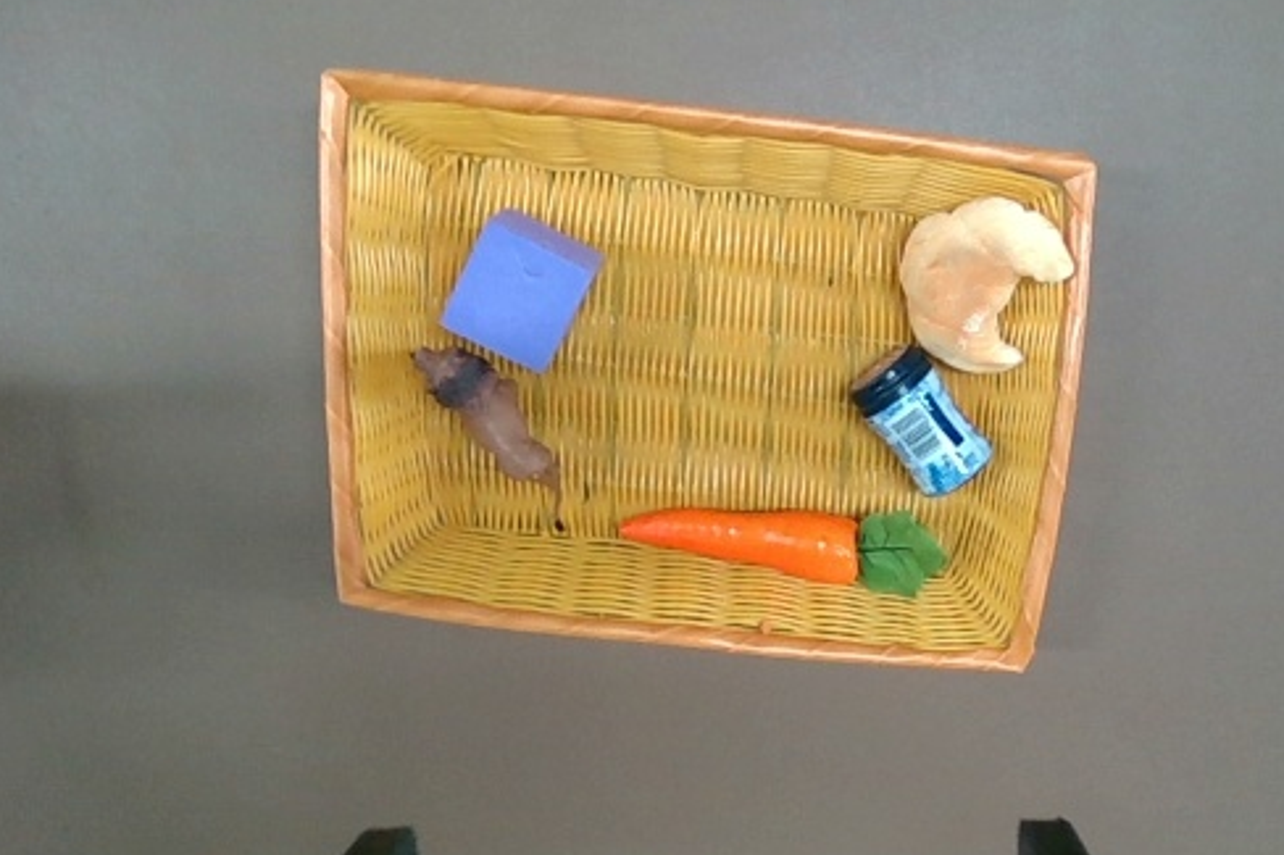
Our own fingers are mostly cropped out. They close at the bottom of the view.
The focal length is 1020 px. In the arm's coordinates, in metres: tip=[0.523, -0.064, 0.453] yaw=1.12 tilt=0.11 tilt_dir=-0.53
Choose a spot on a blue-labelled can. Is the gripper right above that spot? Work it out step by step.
Blue-labelled can: pixel (903, 398)
Going straight down, the gripper lands at: (770, 396)
Error right in the image ≈ 0.074 m
Error up in the image ≈ 0.005 m
Image right, in the arm's axes = (cos(yaw), sin(yaw)) = (cos(1.12), sin(1.12)) = (0.436, 0.900)
Image up, in the arm's axes = (-sin(yaw), cos(yaw)) = (-0.900, 0.436)
Move = error right × image right + error up × image up = 0.074 × (0.436, 0.900) + 0.005 × (-0.900, 0.436) = (0.028, 0.069) m
New position = tip + move = (0.523, -0.064) + (0.028, 0.069) = (0.551, 0.005) m
Length of the move = √(0.028² + 0.069²) = 0.074 m
Lined up (within 0.02 m)? 0.074 ≥ 0.02, so no
